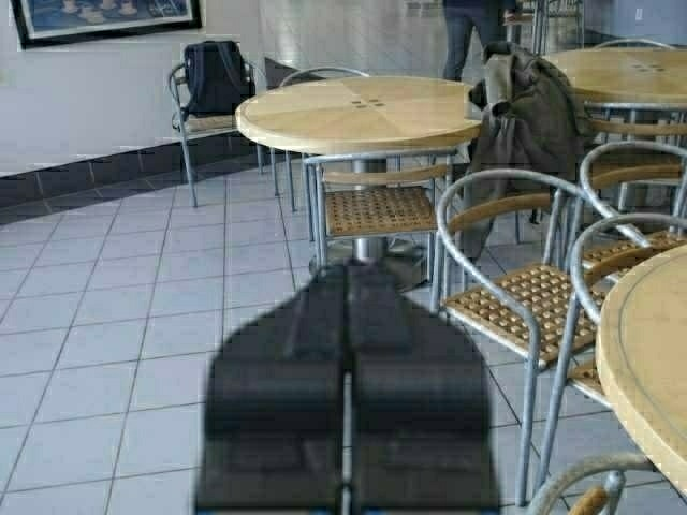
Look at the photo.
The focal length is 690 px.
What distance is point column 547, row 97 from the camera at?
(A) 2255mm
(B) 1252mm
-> (A)
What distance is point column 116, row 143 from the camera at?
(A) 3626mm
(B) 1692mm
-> (A)
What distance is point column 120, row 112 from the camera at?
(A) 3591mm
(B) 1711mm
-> (A)
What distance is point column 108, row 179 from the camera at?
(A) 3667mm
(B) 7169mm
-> (A)
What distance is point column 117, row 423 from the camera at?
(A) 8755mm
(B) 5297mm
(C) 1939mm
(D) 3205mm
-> (C)
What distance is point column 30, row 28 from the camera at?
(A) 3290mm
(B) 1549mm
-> (A)
